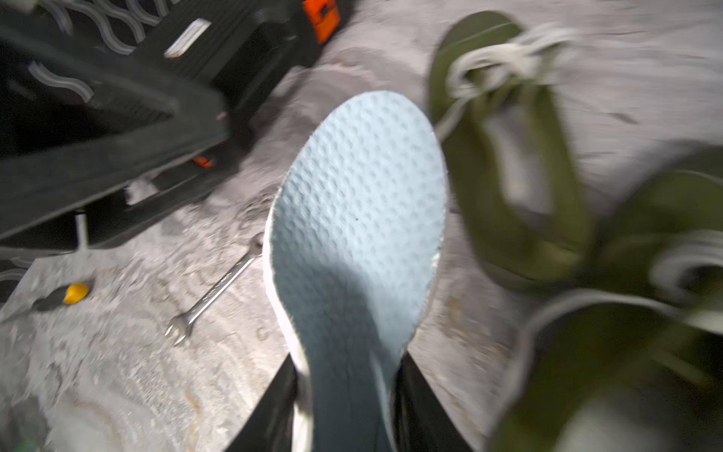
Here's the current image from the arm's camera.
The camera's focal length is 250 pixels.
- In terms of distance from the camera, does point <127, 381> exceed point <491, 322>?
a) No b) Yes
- b) Yes
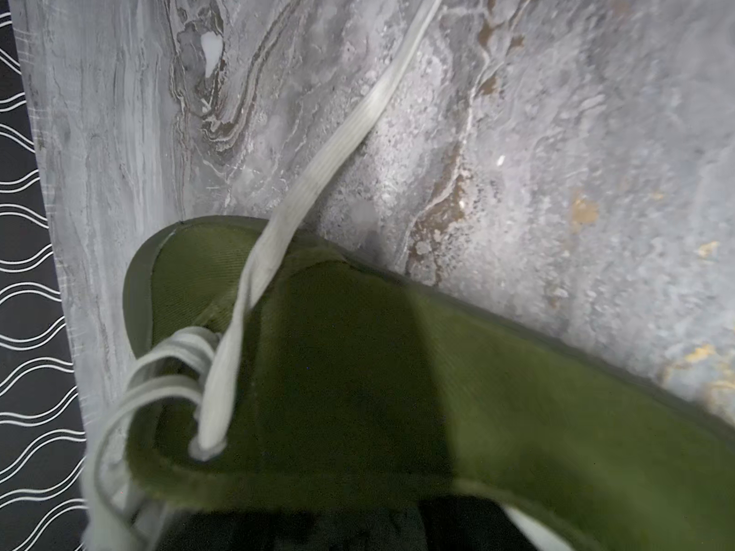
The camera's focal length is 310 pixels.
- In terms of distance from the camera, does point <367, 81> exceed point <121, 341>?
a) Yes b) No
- b) No
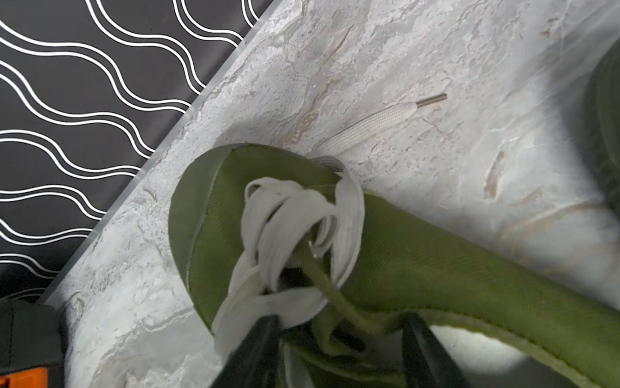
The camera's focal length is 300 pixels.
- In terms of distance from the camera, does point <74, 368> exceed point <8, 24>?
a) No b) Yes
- b) Yes
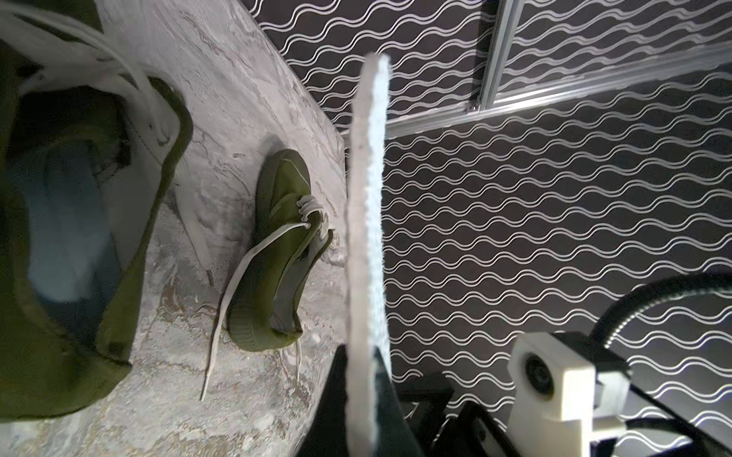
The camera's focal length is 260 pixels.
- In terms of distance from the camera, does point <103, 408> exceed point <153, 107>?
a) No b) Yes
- b) Yes
